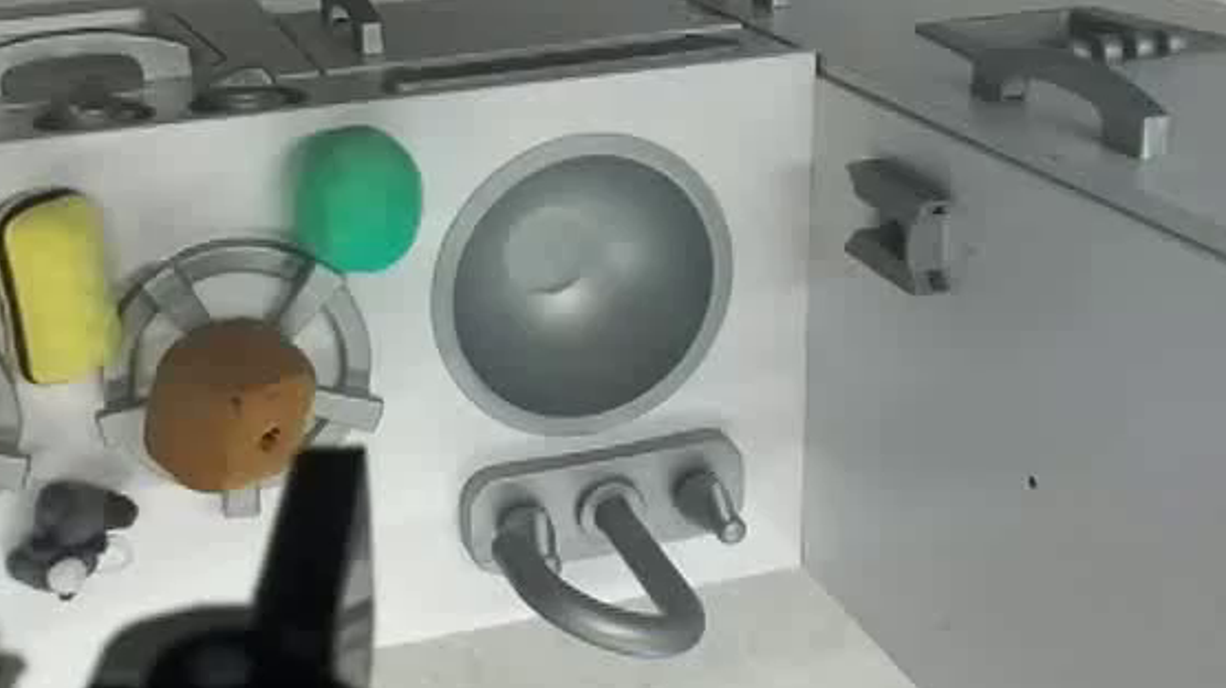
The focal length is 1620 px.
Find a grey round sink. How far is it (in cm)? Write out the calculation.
Pixel: (583, 298)
Edges: (433, 286), (730, 286)
Size in the image = 730 − 433 = 297 px
True size ≈ 16.1 cm
Depth = focal length × true size ÷ size in the image = 1620 × 16.1 ÷ 297 = 87.8 cm
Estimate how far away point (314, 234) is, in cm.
77.9
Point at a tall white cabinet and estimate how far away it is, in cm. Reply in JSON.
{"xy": [1057, 422], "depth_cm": 67.4}
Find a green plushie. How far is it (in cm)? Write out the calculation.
Pixel: (358, 199)
Edges: (355, 126), (355, 274)
Size in the image = 274 − 126 = 148 px
True size ≈ 7.1 cm
Depth = focal length × true size ÷ size in the image = 1620 × 7.1 ÷ 148 = 77.7 cm
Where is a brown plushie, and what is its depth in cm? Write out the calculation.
Pixel: (228, 402)
Edges: (222, 494), (236, 319)
Size in the image = √((236 − 222)² + (494 − 319)²) = 176 px
True size ≈ 8.5 cm
Depth = focal length × true size ÷ size in the image = 1620 × 8.5 ÷ 176 = 78.2 cm
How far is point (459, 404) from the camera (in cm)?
84.4
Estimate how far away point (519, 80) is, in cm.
80.8
